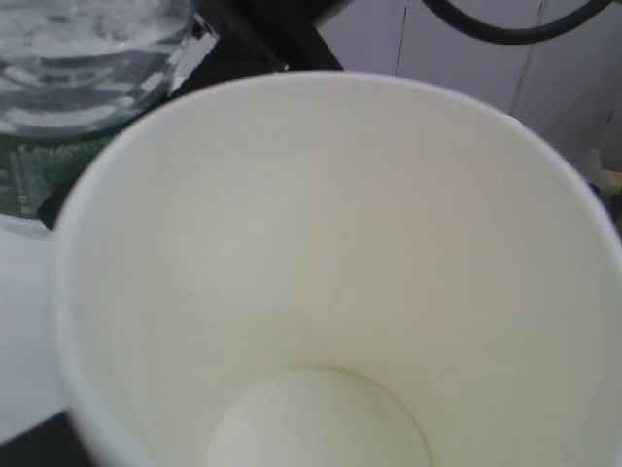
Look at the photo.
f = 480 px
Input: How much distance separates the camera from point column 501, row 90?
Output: 152.4 centimeters.
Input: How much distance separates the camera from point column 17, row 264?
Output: 32.2 centimeters.
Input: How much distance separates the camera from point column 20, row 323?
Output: 27.8 centimeters.
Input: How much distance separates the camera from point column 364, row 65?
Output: 158.6 centimeters.
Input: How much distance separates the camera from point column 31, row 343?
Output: 26.6 centimeters.
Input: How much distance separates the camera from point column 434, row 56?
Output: 151.1 centimeters.
